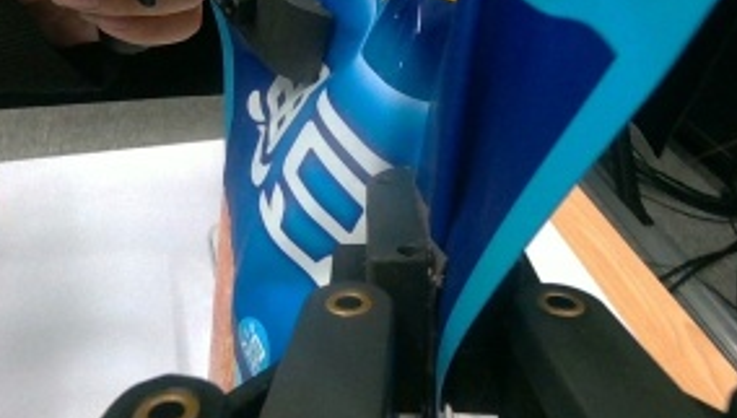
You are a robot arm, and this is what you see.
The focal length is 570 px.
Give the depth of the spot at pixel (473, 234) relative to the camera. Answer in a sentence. I'd estimate 73 mm.
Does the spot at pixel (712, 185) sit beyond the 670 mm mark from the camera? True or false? True
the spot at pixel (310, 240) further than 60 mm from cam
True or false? True
